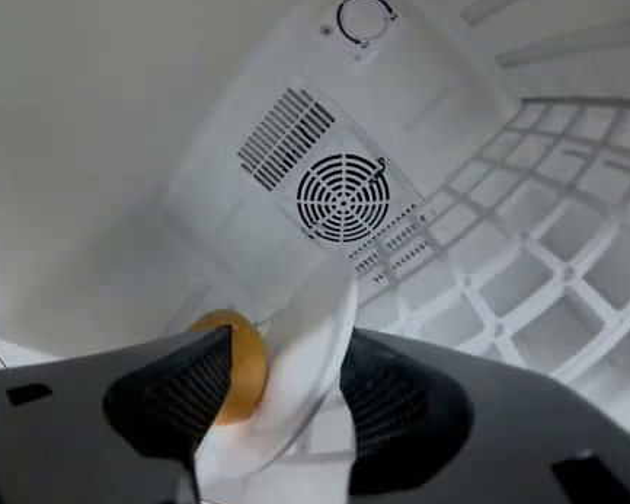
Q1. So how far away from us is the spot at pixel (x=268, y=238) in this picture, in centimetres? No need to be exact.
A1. 20 cm

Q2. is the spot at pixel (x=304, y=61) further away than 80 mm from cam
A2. yes

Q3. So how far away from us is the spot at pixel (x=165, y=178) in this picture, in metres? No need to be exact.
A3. 0.16 m

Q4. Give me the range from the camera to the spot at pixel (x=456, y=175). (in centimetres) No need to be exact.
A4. 16 cm

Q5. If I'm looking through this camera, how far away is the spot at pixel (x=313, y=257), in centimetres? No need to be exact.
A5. 21 cm

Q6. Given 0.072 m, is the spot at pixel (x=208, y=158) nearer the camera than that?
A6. no

